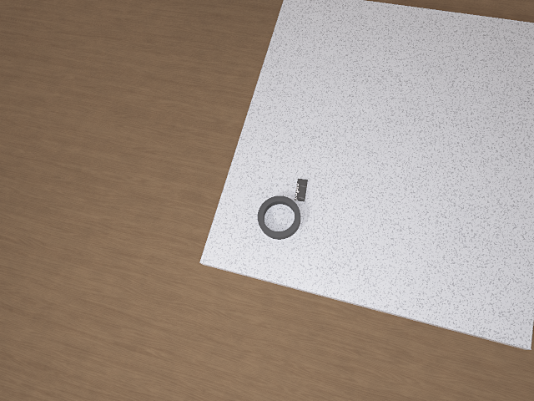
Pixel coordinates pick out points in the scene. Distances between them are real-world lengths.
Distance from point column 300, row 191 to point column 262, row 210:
0.106 meters
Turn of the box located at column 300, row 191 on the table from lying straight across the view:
81 degrees
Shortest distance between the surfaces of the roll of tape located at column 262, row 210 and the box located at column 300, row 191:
0.007 meters
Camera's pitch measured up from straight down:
20 degrees
